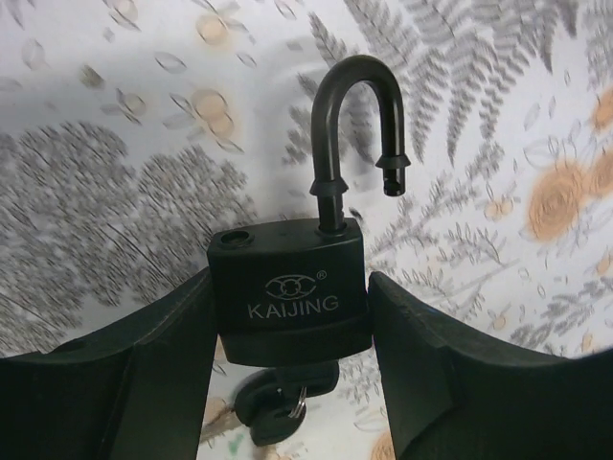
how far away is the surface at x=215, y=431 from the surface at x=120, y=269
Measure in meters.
0.093 m
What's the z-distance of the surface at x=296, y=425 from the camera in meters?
0.175 m
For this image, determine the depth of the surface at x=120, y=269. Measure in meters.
0.138 m
